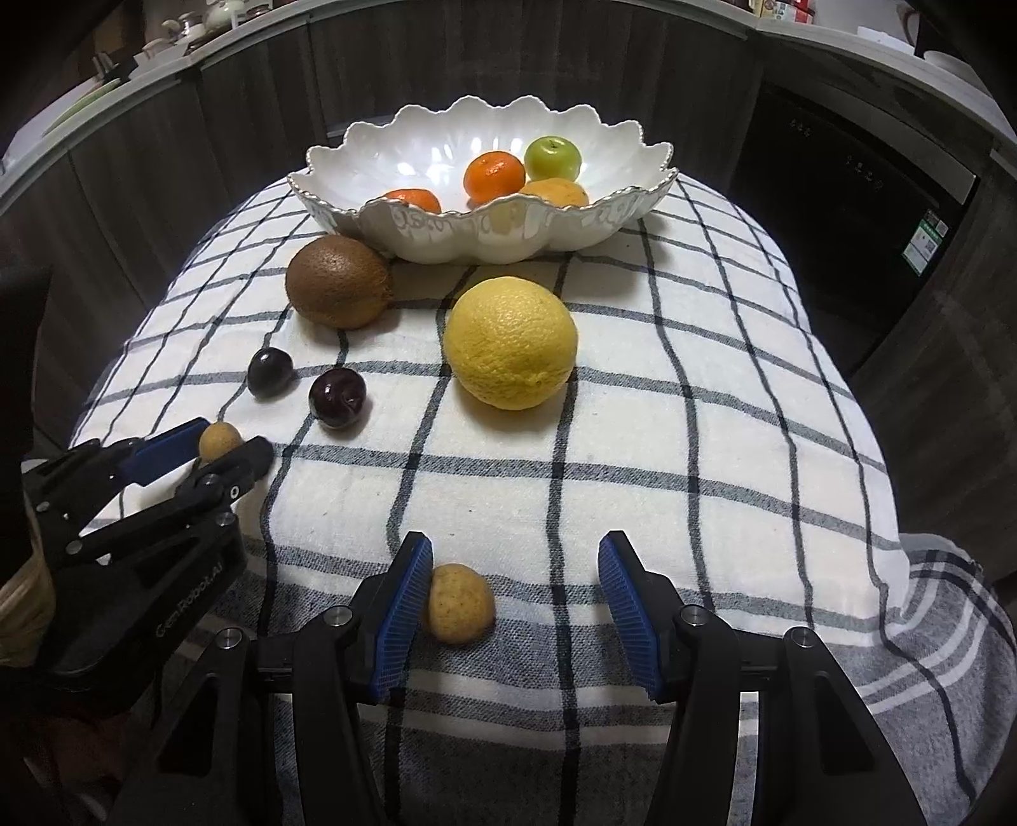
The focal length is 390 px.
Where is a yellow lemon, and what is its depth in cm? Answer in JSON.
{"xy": [510, 342], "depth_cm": 14.0}
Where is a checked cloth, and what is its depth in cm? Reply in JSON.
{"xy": [704, 428], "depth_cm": 17.7}
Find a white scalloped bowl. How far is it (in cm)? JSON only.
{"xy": [425, 147], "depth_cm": 29.9}
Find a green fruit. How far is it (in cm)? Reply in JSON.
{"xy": [552, 156], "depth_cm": 24.9}
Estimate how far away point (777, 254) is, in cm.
27.8
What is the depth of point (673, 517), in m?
0.154
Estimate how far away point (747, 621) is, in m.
0.128
